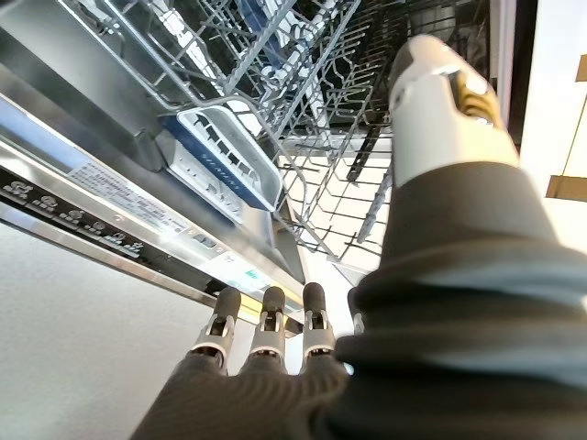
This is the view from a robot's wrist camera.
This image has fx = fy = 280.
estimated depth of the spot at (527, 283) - 1.8 inches.
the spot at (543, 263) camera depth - 1.8 inches.
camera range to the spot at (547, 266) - 1.8 inches.
